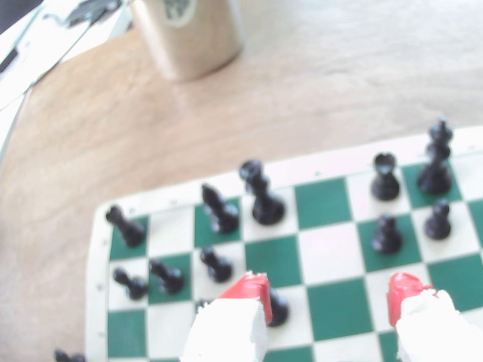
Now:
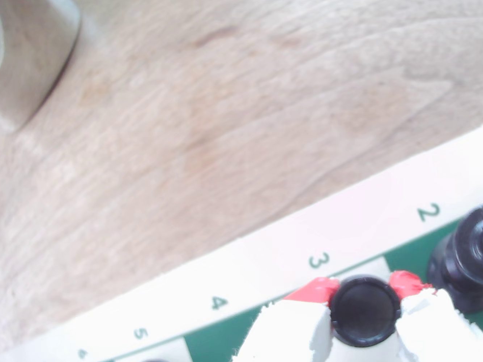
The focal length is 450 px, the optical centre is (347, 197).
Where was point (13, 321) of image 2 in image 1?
[149, 178]
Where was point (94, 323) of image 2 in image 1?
[232, 178]
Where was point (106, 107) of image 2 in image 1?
[266, 87]
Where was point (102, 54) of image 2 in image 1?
[264, 61]
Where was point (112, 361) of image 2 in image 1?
[238, 197]
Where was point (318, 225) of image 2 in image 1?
[372, 152]
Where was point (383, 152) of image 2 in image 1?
[407, 132]
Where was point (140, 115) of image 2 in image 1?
[288, 95]
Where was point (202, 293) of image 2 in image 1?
[309, 170]
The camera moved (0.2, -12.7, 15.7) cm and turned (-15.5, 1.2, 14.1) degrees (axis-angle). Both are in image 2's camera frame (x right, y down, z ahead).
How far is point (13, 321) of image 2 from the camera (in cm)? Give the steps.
In image 1: (149, 178)
Lens distortion: too large to triangulate
Estimated depth ≈ 15.7 cm
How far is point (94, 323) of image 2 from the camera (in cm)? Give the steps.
In image 1: (232, 178)
Lens distortion: too large to triangulate
Estimated depth ≈ 14.7 cm
